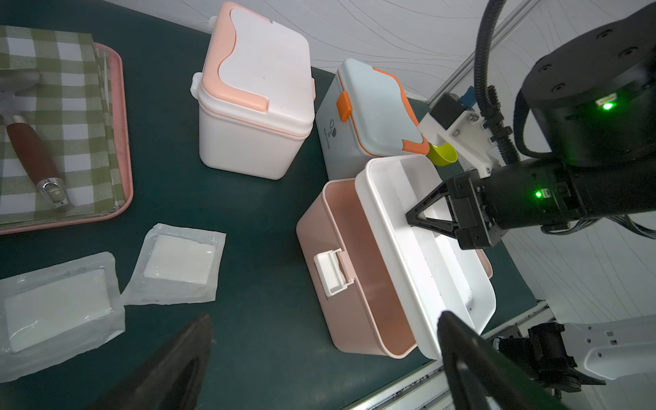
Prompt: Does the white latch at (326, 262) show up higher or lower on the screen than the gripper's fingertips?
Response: In the image, the white latch at (326, 262) appears higher than the gripper's fingertips.

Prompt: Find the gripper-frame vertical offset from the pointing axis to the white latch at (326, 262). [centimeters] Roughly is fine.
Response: The gripper should go 10 cm down.

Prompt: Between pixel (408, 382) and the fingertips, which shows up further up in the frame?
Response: The fingertips are further up in the frame.

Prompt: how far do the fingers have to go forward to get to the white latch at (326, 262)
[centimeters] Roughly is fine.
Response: The white latch at (326, 262): 15 cm.

